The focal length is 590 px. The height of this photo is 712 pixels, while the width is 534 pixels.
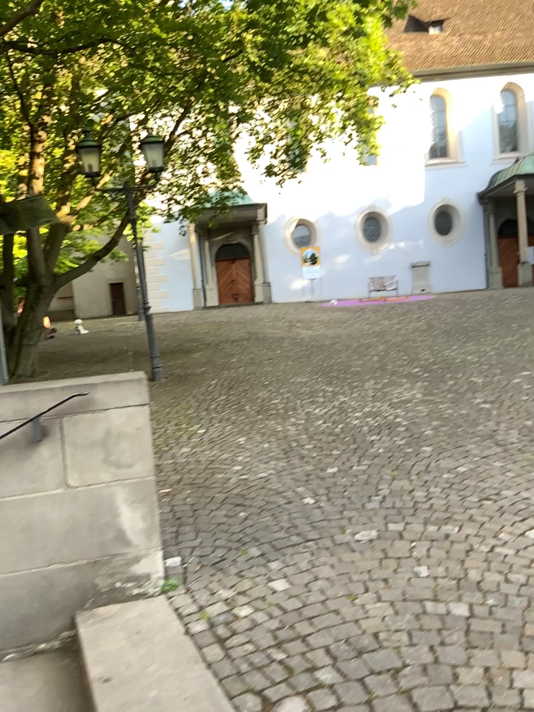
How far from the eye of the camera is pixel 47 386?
2.49 metres

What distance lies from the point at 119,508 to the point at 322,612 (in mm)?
923

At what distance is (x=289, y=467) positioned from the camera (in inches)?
160

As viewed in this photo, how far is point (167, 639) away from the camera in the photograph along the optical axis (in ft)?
6.93

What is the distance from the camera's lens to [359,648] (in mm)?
1967

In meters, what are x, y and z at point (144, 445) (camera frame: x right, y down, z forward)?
(-0.52, 0.41, 2.54)

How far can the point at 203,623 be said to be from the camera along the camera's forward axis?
2.20 metres

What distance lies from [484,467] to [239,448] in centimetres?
184

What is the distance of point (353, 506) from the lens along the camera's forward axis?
3254mm

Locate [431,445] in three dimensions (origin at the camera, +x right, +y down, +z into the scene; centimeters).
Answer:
(119, 70, 428)

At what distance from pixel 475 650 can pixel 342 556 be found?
0.83m

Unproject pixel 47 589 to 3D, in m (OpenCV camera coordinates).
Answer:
(-0.89, 0.99, 2.43)

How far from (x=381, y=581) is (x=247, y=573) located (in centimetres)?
57

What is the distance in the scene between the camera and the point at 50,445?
2.44 meters

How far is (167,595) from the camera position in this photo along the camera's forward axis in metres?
2.44

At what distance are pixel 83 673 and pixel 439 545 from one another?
1.56 metres

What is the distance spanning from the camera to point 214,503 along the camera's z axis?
3504mm

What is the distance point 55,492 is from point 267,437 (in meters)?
2.62
